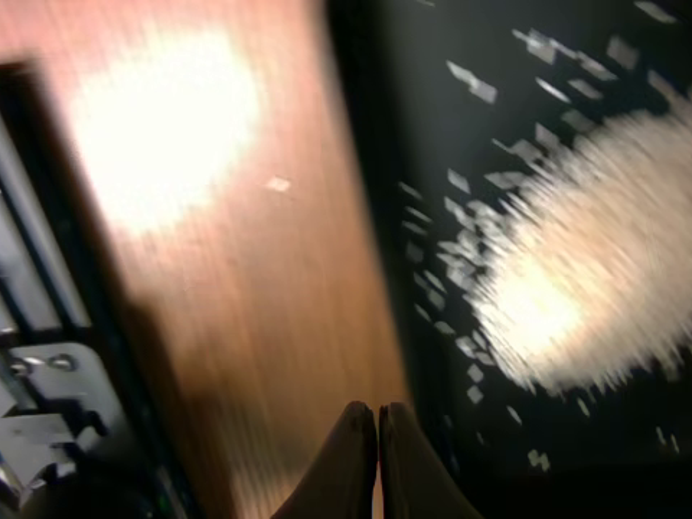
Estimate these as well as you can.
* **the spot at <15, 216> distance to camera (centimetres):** 18.6
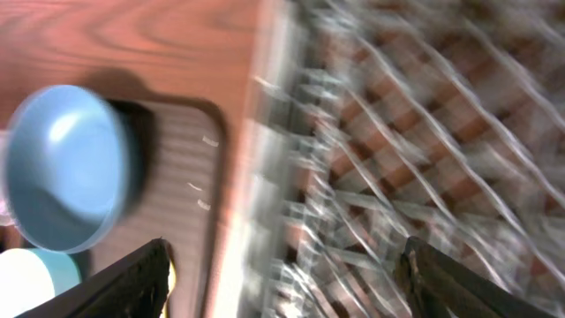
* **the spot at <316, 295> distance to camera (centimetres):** 28.9
